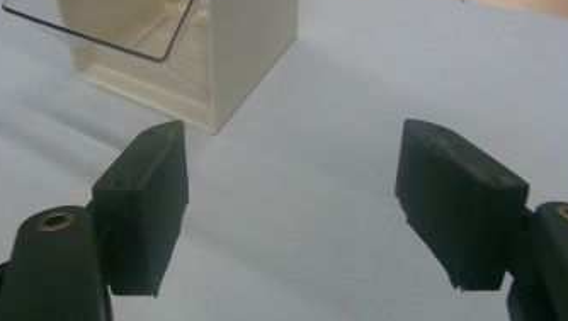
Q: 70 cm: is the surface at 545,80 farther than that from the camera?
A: No.
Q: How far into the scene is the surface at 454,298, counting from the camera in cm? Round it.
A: ~19 cm.
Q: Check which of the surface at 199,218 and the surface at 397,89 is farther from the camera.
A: The surface at 397,89.
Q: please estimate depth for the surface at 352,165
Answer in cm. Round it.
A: ~24 cm.
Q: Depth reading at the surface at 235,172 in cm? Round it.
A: ~23 cm.
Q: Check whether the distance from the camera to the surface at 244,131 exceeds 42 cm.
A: No.
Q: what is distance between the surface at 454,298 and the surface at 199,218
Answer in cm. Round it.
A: ~14 cm.
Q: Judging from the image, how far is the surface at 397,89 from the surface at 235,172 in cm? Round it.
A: ~14 cm.
